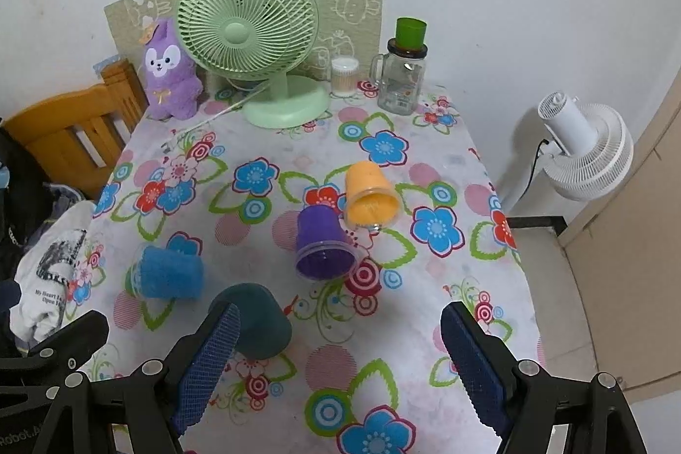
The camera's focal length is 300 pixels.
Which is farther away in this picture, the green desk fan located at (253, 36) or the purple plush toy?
The purple plush toy.
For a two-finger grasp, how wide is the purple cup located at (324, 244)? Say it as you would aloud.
Six centimetres.
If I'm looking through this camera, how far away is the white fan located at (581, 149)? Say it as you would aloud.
Fifty-four centimetres.
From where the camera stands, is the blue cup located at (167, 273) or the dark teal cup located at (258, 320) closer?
The dark teal cup.
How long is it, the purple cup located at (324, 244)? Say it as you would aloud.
Nine centimetres.
